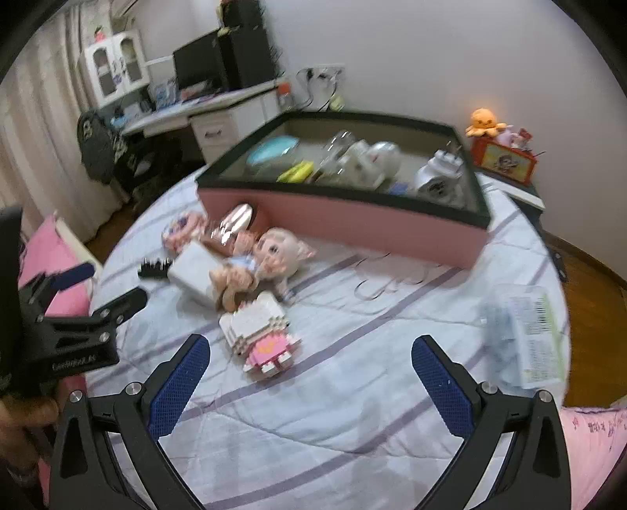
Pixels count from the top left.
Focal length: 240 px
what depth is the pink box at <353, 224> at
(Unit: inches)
8 in
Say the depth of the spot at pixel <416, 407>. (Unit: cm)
12 cm
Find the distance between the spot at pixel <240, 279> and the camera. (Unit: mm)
161 mm
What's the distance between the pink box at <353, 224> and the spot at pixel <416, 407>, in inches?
6 in
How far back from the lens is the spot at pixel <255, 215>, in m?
0.21 m
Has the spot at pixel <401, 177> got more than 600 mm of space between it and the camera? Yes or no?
no
